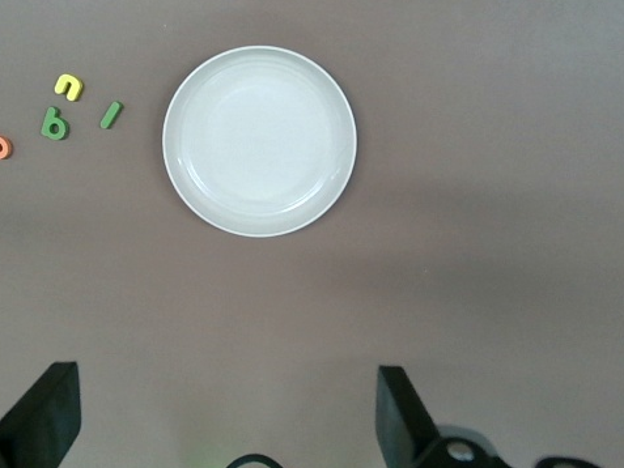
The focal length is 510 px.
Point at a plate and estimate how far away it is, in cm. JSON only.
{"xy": [258, 124], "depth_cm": 53.5}
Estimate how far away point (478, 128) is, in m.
0.536
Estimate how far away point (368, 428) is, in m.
0.633
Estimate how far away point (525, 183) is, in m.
0.550
